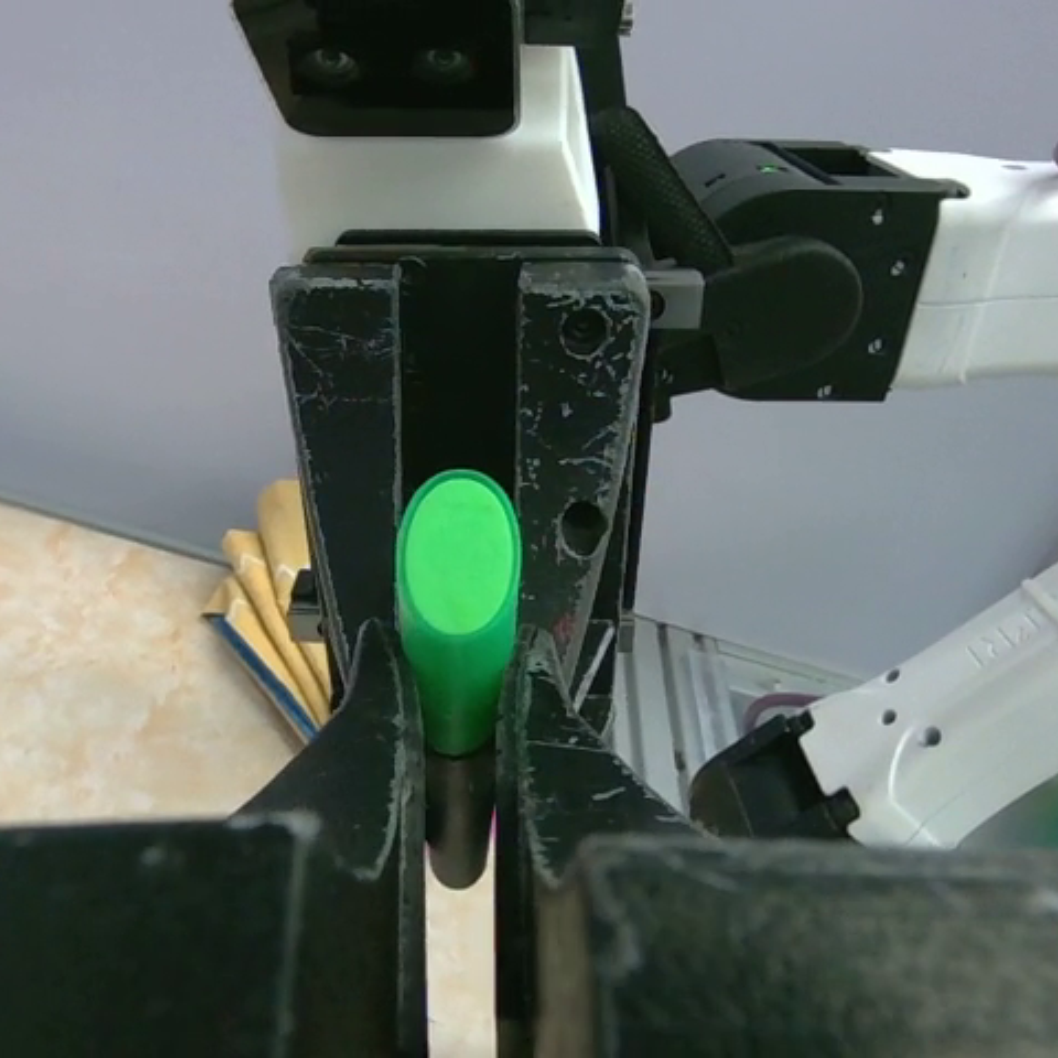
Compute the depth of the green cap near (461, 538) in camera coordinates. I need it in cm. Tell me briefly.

Looking through the camera, the green cap near (461, 538) is about 11.8 centimetres away.

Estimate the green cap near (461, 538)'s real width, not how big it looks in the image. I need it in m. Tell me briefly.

The green cap near (461, 538) measures 0.014 metres across.

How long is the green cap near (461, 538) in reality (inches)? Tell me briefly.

Taking its longest dimension, the green cap near (461, 538) measures about 1.5 inches.

